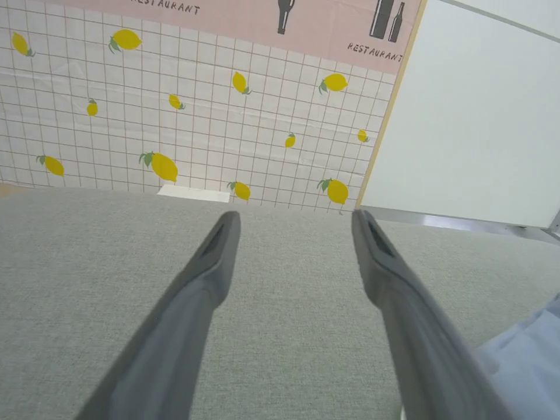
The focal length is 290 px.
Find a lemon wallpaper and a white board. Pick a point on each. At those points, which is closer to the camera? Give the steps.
Lemon wallpaper: pixel (119, 102), depth ≈ 83.1 cm
White board: pixel (508, 102), depth ≈ 112.4 cm
Depths: 83.1 < 112.4
Answer: lemon wallpaper
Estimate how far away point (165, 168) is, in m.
0.937
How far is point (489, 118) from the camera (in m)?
1.146
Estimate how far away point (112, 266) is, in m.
0.288
